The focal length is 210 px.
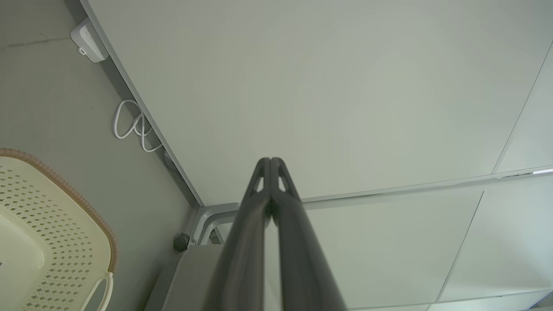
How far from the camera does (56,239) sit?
1.267 feet

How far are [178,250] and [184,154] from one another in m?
0.38

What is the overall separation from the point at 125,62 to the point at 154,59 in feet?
0.29

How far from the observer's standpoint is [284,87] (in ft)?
2.04

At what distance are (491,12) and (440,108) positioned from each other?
266 mm

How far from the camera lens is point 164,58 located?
22.84 inches

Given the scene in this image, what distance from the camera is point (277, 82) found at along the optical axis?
2.015ft

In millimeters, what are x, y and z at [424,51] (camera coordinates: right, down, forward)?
(397, -263, 553)

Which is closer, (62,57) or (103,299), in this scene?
(103,299)

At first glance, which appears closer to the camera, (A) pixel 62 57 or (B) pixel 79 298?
(B) pixel 79 298

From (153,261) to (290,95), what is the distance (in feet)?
2.32

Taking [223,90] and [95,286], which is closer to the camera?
[95,286]

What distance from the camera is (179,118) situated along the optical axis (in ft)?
2.25

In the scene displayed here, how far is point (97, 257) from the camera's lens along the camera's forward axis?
39.0 centimetres

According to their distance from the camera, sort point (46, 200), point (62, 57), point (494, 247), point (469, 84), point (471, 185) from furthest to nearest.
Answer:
1. point (494, 247)
2. point (471, 185)
3. point (469, 84)
4. point (62, 57)
5. point (46, 200)

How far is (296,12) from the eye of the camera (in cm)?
51.5

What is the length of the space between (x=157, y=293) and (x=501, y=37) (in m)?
1.18

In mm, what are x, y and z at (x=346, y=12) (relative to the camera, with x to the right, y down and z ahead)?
(172, -336, 512)

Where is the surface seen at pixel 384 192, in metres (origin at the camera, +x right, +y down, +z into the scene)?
(0.440, 0.180, 0.856)

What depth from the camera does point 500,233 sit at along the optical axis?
0.93 m

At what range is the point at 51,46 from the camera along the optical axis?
47.5 cm

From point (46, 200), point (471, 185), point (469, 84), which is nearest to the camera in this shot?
point (46, 200)

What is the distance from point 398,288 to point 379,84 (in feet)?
4.61
